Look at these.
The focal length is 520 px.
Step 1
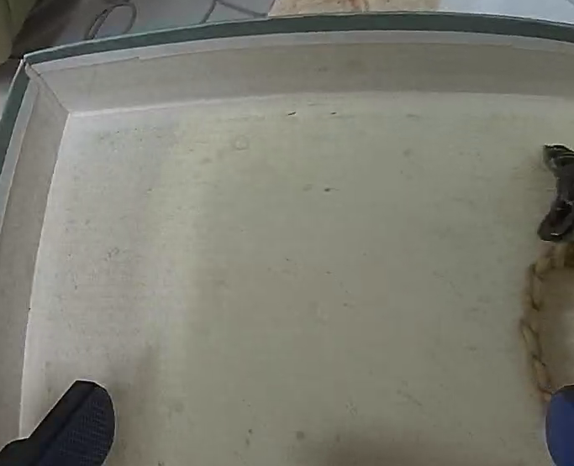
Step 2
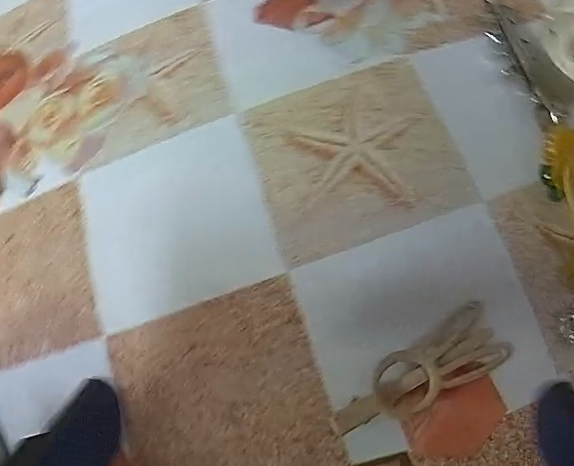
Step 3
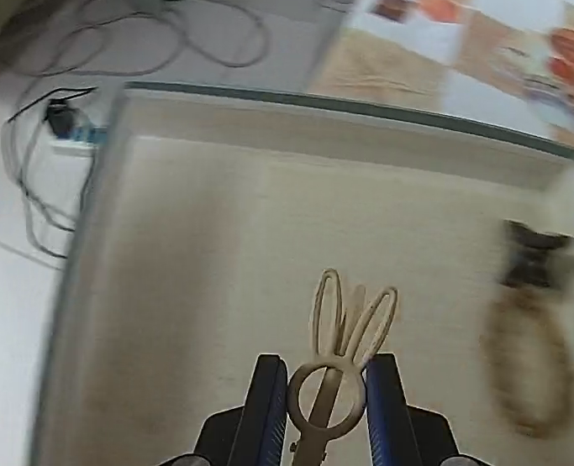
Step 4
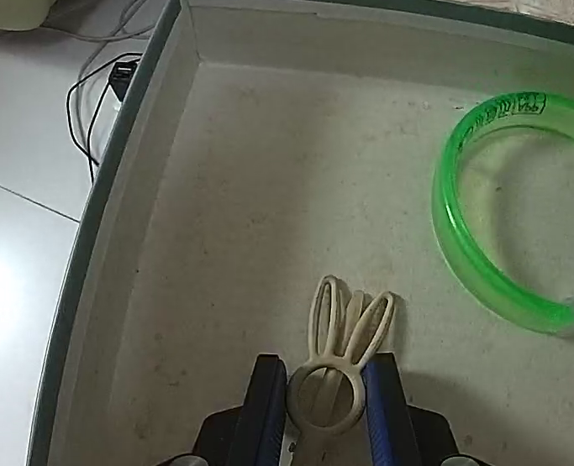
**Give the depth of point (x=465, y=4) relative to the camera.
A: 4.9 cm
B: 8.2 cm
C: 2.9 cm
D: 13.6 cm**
D

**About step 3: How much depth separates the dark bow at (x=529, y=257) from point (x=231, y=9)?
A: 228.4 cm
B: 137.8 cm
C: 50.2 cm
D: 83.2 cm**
D

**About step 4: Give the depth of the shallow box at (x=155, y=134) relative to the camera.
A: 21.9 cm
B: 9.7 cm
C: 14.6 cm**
C

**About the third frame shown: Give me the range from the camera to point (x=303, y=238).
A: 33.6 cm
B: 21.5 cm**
B

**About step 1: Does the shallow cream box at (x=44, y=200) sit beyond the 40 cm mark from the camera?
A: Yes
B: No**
B

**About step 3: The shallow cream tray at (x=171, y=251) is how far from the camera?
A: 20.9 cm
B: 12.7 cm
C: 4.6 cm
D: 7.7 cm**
A

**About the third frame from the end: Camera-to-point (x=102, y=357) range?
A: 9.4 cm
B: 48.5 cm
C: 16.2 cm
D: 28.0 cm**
C

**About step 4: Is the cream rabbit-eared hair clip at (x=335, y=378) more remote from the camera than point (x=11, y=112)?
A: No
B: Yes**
A

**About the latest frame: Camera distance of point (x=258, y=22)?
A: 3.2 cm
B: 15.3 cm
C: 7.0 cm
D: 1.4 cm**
B

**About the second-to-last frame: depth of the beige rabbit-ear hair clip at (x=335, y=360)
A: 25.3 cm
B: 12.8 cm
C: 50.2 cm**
B

